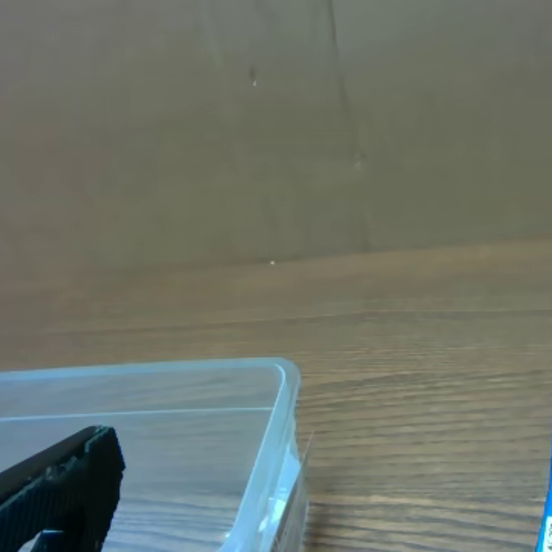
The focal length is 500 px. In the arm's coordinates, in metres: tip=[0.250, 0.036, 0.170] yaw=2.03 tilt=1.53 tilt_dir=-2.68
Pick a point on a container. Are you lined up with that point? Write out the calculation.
Container: at (198, 414)
Where the gripper would land if lowered vertically: below the picture
Error right in the picture ~ -0.113 m
Error up in the picture ~ 0.164 m
Picture right, in the arm's axes = (cos(yaw), sin(yaw)) = (cos(2.03), sin(2.03)) = (-0.443, 0.896)
Picture up, in the arm's axes = (-sin(yaw), cos(yaw)) = (-0.896, -0.443)
Move = error right * picture right + error up * picture up = -0.113 * (-0.443, 0.896) + 0.164 * (-0.896, -0.443) = (-0.097, -0.174) m
New position = tip + move = (0.250, 0.036) + (-0.097, -0.174) = (0.153, -0.138) m
Distance to move = sqrt((-0.097)**2 + (-0.174)**2) = 0.199 m
Lined up (within 0.02 m)? 0.199 >= 0.02, so no
